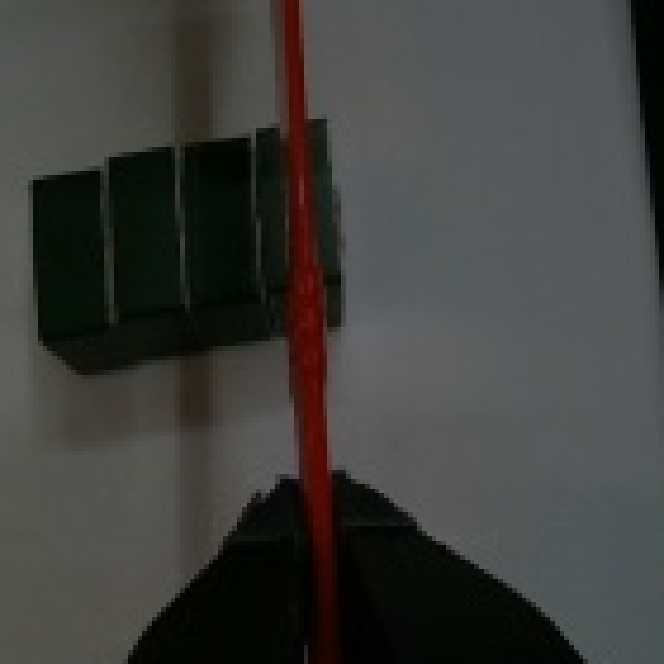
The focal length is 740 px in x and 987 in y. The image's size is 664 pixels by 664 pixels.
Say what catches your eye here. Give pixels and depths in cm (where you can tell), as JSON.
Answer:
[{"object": "blade", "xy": [301, 239]}, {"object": "roll", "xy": [177, 249], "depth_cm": 19.9}]

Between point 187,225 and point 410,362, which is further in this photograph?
point 410,362

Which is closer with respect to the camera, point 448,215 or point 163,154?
point 163,154

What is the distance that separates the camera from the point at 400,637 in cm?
8.4

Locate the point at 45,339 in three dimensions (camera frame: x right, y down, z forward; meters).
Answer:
(-0.077, 0.001, 0.195)

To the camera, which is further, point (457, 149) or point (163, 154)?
point (457, 149)

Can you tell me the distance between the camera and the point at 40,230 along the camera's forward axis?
199mm

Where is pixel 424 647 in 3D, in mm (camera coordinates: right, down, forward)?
(10, 26, 82)

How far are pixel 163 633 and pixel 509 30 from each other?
21.5cm

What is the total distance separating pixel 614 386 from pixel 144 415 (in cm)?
14.6

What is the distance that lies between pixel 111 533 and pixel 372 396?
87mm

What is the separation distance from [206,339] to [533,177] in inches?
4.40

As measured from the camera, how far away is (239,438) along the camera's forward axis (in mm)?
230

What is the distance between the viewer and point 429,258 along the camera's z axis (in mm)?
242

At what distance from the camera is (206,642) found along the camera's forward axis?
0.272 ft

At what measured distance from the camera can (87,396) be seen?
0.233 metres

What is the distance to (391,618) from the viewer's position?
0.088 metres

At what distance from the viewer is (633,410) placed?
232 mm
